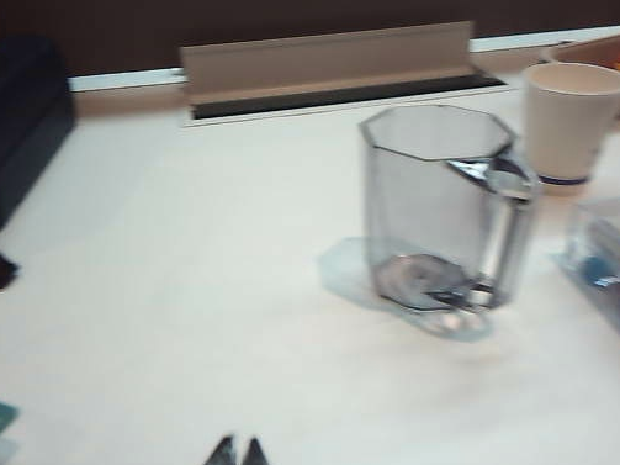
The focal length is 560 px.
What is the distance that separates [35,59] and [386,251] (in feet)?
1.242

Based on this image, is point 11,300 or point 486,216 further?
point 11,300

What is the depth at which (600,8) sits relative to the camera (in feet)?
2.597

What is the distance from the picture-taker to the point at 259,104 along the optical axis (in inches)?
25.34

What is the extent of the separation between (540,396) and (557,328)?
55mm

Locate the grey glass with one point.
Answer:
(443, 204)

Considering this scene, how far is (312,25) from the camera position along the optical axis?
70.3cm

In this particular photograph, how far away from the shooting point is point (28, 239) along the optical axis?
409 millimetres

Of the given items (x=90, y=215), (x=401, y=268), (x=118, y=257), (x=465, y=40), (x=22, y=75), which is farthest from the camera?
(x=465, y=40)

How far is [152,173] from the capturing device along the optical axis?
1.632ft

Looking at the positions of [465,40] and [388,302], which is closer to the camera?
[388,302]

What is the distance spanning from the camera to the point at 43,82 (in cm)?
50.5

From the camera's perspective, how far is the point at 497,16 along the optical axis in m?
0.760

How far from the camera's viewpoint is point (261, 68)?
0.677 meters

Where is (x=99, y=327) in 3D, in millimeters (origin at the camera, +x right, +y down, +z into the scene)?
(-124, 56, 327)

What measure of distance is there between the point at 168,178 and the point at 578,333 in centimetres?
33.8

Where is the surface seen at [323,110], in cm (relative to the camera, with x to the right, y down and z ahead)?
(1.5, -13.5, 62.1)

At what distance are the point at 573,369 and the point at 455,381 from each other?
2.46 inches
